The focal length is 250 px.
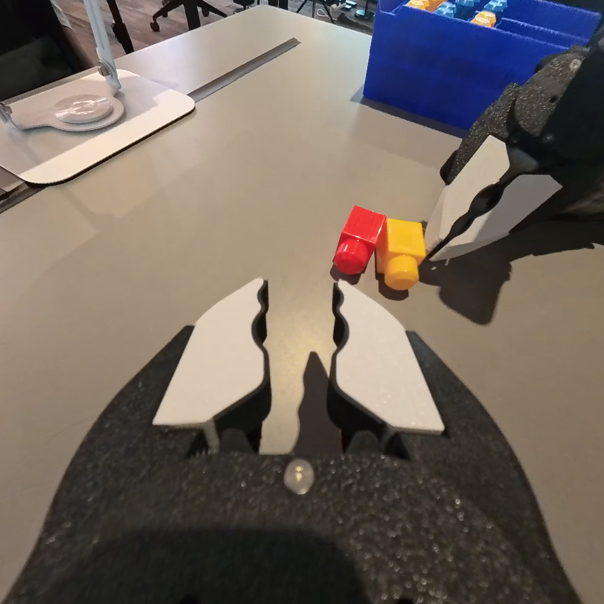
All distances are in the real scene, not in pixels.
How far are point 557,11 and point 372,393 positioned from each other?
65.7 centimetres

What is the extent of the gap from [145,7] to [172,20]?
1.380 feet

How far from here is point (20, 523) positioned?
0.134 meters

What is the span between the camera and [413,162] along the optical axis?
327 mm

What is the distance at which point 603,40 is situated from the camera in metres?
0.154

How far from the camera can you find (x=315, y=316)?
20.8 cm

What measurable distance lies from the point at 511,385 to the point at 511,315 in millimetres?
65

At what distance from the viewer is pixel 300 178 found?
0.292 m

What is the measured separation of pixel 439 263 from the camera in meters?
0.247

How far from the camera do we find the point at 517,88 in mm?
176

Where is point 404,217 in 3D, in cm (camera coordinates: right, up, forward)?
(11.1, 9.2, 27.5)

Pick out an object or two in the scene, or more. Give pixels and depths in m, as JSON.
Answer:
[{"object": "grey table", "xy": [228, 196], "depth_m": 0.269}, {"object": "red block", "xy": [359, 240], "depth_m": 0.212}, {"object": "yellow block", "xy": [401, 251], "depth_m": 0.207}, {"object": "blue bin", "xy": [457, 62], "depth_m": 0.321}, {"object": "metal strip", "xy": [245, 70], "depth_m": 0.414}]

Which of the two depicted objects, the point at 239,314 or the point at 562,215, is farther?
the point at 562,215

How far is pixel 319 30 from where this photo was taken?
21.08 inches

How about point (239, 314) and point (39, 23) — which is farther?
point (39, 23)

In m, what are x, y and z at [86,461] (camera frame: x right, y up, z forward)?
(-0.046, -0.034, 0.054)

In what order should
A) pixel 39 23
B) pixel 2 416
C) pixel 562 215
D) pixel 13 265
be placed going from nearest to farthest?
pixel 2 416 → pixel 13 265 → pixel 562 215 → pixel 39 23

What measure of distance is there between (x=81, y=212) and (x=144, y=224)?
0.203ft
